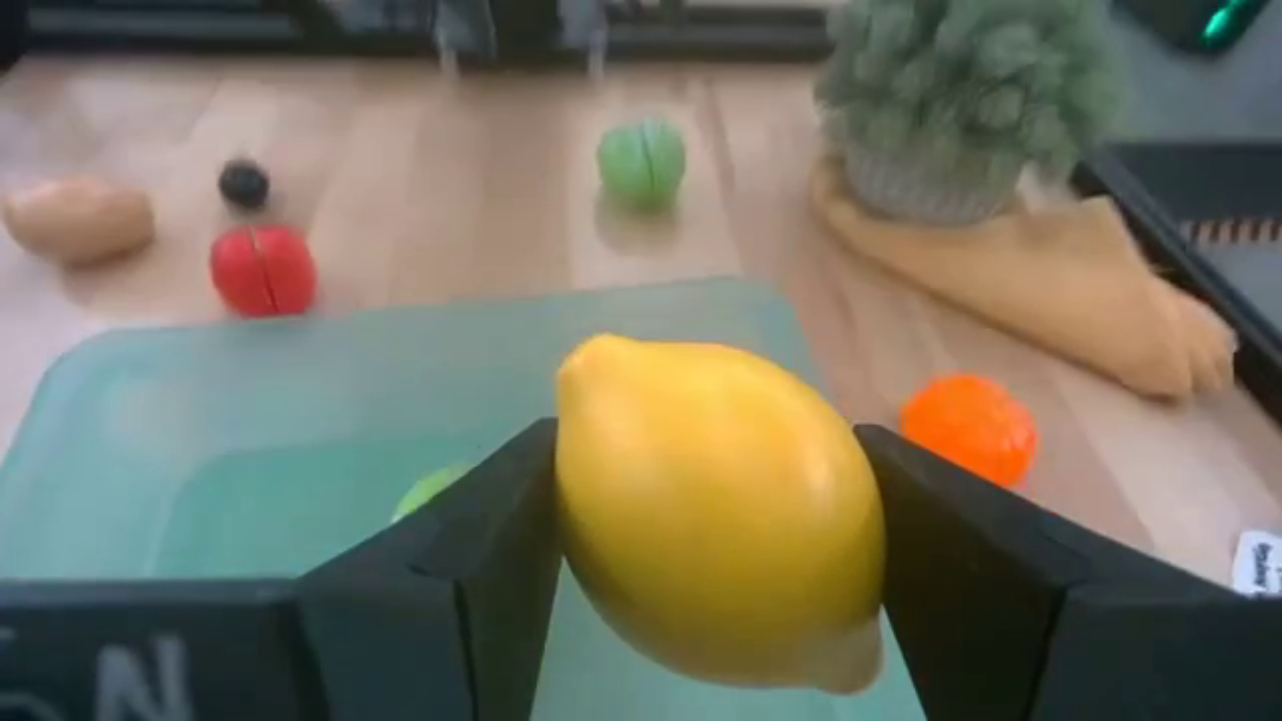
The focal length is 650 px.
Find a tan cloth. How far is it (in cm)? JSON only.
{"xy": [1044, 271], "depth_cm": 33.6}
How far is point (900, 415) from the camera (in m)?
0.29
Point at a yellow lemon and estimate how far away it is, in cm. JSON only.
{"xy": [724, 527], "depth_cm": 7.6}
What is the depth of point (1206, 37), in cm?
238.6
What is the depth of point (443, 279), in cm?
33.8
